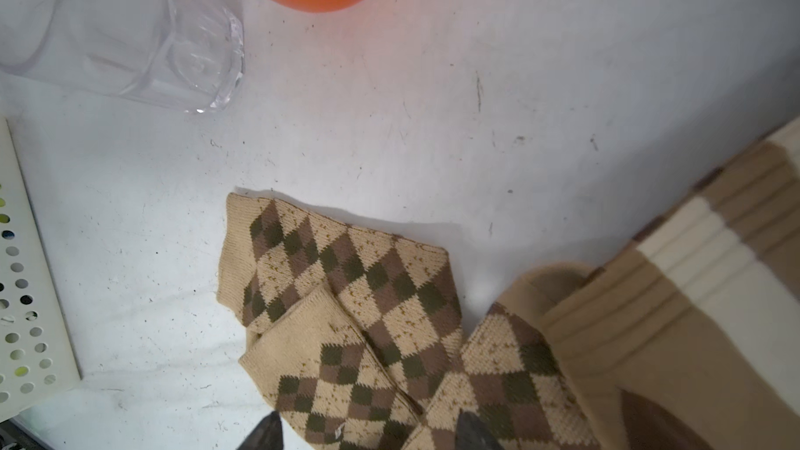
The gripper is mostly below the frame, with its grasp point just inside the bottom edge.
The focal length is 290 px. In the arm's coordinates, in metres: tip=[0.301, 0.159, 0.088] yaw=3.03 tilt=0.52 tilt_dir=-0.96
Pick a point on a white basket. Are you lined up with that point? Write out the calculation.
White basket: at (17, 366)
Going straight down, the gripper lands at: (412, 355)
Error right in the image ≈ -0.352 m
Error up in the image ≈ -0.050 m
Image right, in the arm's axes = (cos(yaw), sin(yaw)) = (cos(3.03), sin(3.03)) = (-0.994, 0.111)
Image up, in the arm's axes = (-sin(yaw), cos(yaw)) = (-0.111, -0.994)
Move = error right * image right + error up * image up = -0.352 * (-0.994, 0.111) + (-0.050) * (-0.111, -0.994) = (0.355, 0.011) m
Goal = tip + move = (0.301, 0.159) + (0.355, 0.011) = (0.656, 0.170) m
Length of the move = sqrt(0.355^2 + 0.011^2) = 0.355 m
Lined up (within 0.02 m)? 0.355 >= 0.02, so no
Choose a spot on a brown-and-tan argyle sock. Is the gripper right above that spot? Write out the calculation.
Brown-and-tan argyle sock: at (318, 375)
Going straight down, the gripper lands at: (412, 355)
Error right in the image ≈ -0.056 m
Error up in the image ≈ -0.018 m
Image right, in the arm's axes = (cos(yaw), sin(yaw)) = (cos(3.03), sin(3.03)) = (-0.994, 0.111)
Image up, in the arm's axes = (-sin(yaw), cos(yaw)) = (-0.111, -0.994)
Move = error right * image right + error up * image up = -0.056 * (-0.994, 0.111) + (-0.018) * (-0.111, -0.994) = (0.058, 0.012) m
Goal = tip + move = (0.301, 0.159) + (0.058, 0.012) = (0.359, 0.171) m
Length of the move = sqrt(0.058^2 + 0.012^2) = 0.059 m
Lined up (within 0.02 m)? 0.059 >= 0.02, so no
